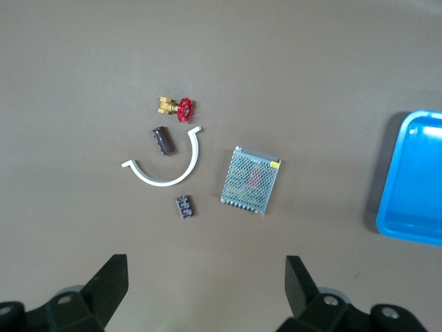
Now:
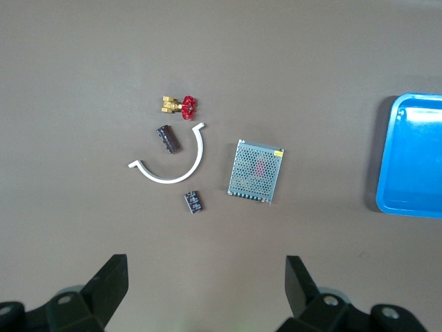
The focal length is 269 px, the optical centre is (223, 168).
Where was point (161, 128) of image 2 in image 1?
[157, 130]
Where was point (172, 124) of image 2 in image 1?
[168, 126]
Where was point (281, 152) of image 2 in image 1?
[278, 163]
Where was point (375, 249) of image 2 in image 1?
[371, 272]
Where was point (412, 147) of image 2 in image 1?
[421, 168]
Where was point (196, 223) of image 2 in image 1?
[186, 228]
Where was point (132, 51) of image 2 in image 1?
[133, 48]
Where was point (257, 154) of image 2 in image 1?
[252, 164]
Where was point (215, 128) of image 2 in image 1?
[212, 132]
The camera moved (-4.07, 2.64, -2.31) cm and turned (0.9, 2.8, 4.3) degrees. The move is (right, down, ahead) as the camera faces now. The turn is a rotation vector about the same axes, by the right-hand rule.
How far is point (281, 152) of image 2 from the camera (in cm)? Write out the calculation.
Match in image 1: (278, 163)
Lens distortion: small
With the camera's turn undone = (278, 163) rotated by (-0.9, -2.8, -4.3) degrees = (264, 164)
Disparity in x = 264 − 281 = -17 px
Pixels from centre = 264 − 223 = 41 px
Depth = (focal length × move right − pixels from centre × move ahead) / disparity = (269 × (-4.07) − 41 × (-2.31)) / (-17) = (-1094.83 − (-94.71)) / (-17) = -1000.12 / (-17) = 58.8 cm
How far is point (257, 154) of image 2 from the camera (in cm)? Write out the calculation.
Match in image 1: (252, 164)
Lens distortion: small
With the camera's turn undone = (252, 164) rotated by (-0.9, -2.8, -4.3) degrees = (239, 167)
Disparity in x = 239 − 257 = -18 px
Pixels from centre = 239 − 223 = 16 px
Depth = (focal length × move right − pixels from centre × move ahead) / disparity = (269 × (-4.07) − 16 × (-2.31)) / (-18) = (-1094.83 − (-36.96)) / (-18) = -1057.87 / (-18) = 58.8 cm
